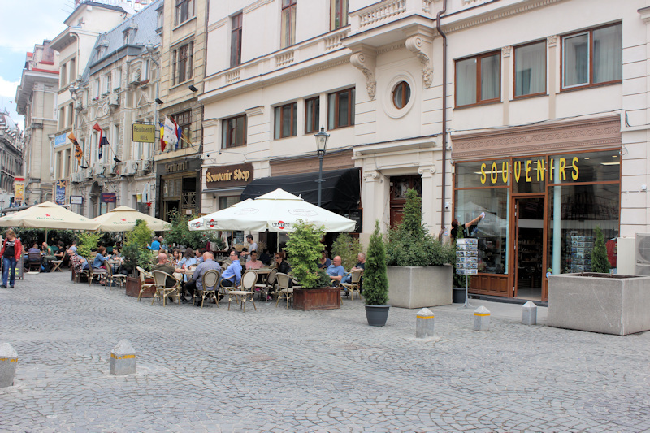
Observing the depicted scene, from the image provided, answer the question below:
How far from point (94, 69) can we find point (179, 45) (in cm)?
1407

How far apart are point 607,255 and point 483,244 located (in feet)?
11.5

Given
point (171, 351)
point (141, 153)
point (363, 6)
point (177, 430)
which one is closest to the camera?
point (177, 430)

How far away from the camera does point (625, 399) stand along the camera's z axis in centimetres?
621

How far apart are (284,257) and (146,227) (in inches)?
352

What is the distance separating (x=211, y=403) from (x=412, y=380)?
7.89 ft

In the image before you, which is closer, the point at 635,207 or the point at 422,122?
the point at 635,207

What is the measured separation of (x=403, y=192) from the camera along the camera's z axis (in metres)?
18.4

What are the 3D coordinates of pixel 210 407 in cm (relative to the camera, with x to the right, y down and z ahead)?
(-115, 193, 590)

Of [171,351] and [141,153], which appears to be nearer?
[171,351]

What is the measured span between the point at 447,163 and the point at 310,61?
283 inches

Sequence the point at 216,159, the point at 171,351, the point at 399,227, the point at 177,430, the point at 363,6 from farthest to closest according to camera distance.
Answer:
the point at 216,159 > the point at 363,6 > the point at 399,227 > the point at 171,351 > the point at 177,430

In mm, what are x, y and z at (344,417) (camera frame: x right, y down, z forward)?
(190, 1927, 5586)

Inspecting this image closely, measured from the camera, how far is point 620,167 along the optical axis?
1298 centimetres

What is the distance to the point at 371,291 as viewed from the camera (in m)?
10.9

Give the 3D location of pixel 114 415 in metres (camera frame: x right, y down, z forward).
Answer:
(-2.01, 1.90, 5.57)

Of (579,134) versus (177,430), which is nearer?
(177,430)

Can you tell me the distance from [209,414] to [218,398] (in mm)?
555

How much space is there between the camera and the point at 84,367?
24.5ft

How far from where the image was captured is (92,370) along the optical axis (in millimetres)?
7312

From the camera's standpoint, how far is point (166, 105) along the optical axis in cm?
3033

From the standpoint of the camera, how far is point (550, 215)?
14.3m

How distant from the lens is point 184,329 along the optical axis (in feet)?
34.7
